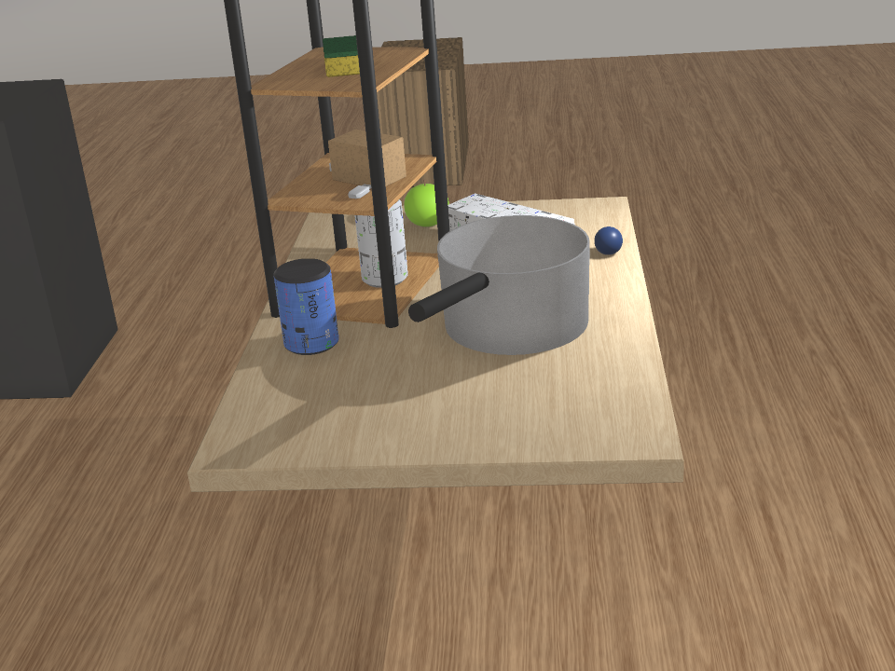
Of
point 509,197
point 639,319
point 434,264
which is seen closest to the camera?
point 639,319

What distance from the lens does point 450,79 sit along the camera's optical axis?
4266 mm

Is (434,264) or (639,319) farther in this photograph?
(434,264)

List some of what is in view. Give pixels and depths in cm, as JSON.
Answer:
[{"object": "sponge", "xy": [340, 56], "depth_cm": 151.9}, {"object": "pot", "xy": [512, 298], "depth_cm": 145.5}]

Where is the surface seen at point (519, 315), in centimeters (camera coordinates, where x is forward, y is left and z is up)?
(146.6, -9.1, 2.5)

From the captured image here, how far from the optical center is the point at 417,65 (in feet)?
14.239

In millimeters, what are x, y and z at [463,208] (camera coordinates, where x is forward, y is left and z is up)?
(1787, -25, 195)

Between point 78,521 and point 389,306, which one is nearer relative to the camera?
point 389,306

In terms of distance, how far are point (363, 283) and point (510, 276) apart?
1.102 ft

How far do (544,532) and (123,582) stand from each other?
884 mm

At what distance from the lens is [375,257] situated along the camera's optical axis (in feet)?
5.461

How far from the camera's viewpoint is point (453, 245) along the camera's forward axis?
1.587 meters

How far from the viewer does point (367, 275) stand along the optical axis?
5.528 feet

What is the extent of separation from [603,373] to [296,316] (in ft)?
1.309

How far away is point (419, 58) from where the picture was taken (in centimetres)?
160.9

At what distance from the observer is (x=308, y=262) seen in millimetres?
1528

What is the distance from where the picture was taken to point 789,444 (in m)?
2.706

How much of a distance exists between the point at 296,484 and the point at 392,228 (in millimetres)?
483
